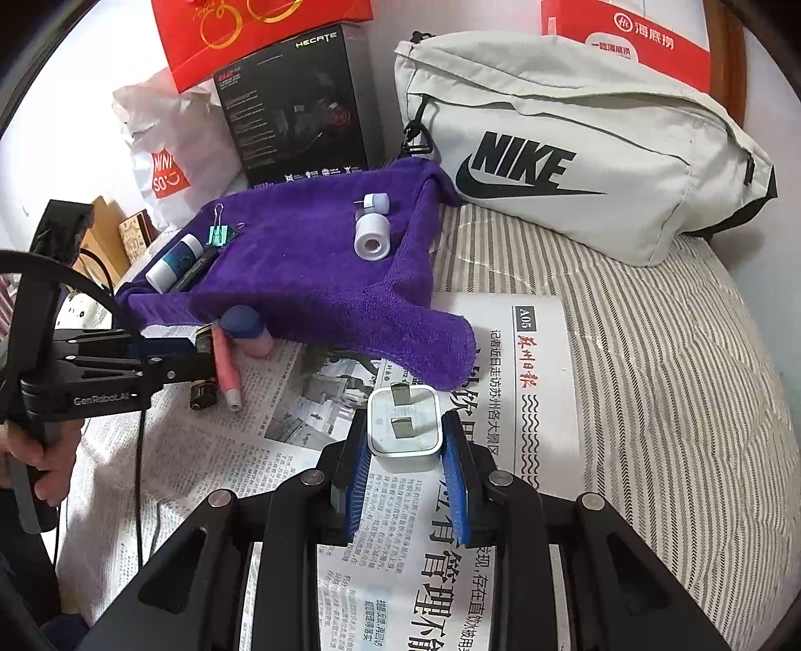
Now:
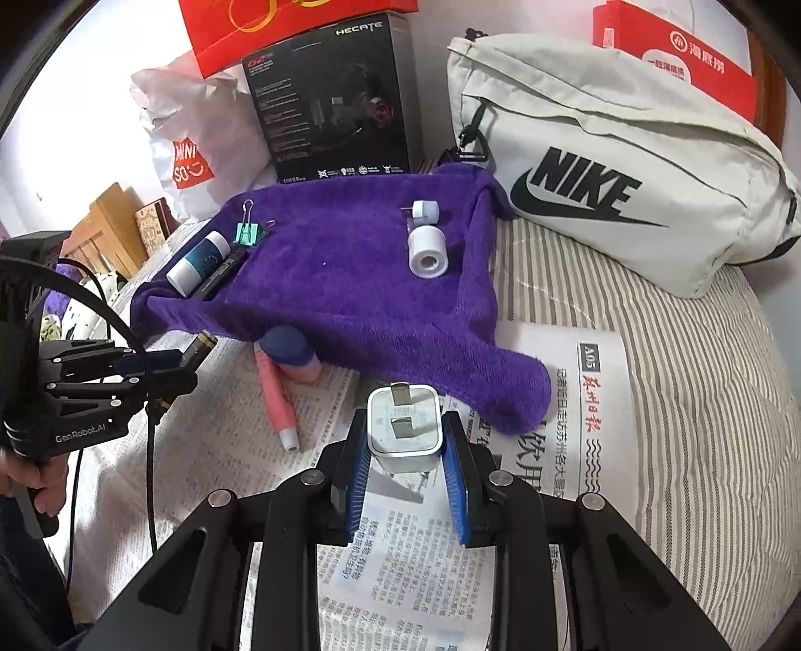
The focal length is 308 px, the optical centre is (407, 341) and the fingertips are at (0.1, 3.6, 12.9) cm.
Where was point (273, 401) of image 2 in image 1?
[221, 368]
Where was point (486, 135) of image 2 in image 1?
[429, 128]
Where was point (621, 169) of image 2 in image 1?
[554, 143]
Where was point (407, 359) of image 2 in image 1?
[344, 326]
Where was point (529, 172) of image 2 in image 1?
[469, 158]
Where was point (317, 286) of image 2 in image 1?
[278, 276]
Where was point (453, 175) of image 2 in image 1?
[404, 169]
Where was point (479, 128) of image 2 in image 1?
[422, 122]
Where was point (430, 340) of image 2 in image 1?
[360, 304]
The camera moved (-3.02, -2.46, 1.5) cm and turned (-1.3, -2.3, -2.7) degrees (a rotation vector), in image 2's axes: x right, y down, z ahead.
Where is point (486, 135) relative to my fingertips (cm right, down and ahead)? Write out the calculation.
In image 1: (429, 128)
Lens distortion: too large to triangulate
Depth ~ 22.6 cm
Right of the camera ~ 7.1 cm
Down from the camera ~ -18.6 cm
Offset = (right, down, depth) - fingertips = (7.1, -18.6, 22.6) - (0.1, 3.6, 12.9) = (7.0, -22.2, 9.7) cm
Would closing now pinch that exact spot? no
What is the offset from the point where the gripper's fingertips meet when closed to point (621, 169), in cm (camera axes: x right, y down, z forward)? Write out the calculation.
In image 1: (554, 143)
Lens distortion: too large to triangulate
Depth ~ 16.4 cm
Right of the camera ~ 16.2 cm
Down from the camera ~ -13.1 cm
Offset = (right, down, depth) - fingertips = (16.2, -13.1, 16.4) - (0.1, 3.6, 12.9) = (16.1, -16.7, 3.5) cm
Would closing now pinch that exact spot? no
